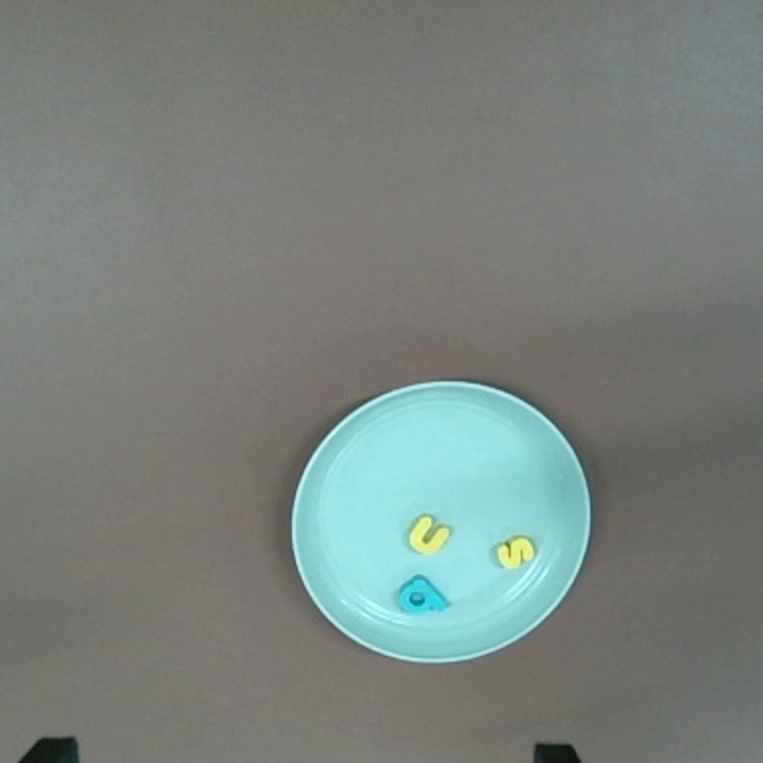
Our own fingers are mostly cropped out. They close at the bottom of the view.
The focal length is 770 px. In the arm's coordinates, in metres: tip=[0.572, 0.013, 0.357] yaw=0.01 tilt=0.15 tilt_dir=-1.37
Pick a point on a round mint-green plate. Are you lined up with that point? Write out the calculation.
Round mint-green plate: pixel (463, 456)
Spot straight below the gripper: (325, 434)
Offset right in the picture: about 0.091 m
Offset up in the picture: about -0.021 m
Picture right, in the arm's axes = (cos(yaw), sin(yaw)) = (cos(0.01), sin(0.01)) = (1.000, 0.010)
Picture up, in the arm's axes = (-sin(yaw), cos(yaw)) = (-0.010, 1.000)
Move = offset right * picture right + offset up * picture up = 0.091 * (1.000, 0.010) + (-0.021) * (-0.010, 1.000) = (0.091, -0.020) m
Goal = tip + move = (0.572, 0.013) + (0.091, -0.020) = (0.663, -0.007) m
Length of the move = sqrt(0.091^2 + (-0.020)^2) = 0.093 m
Lined up (within 0.02 m)? 0.093 >= 0.02, so no
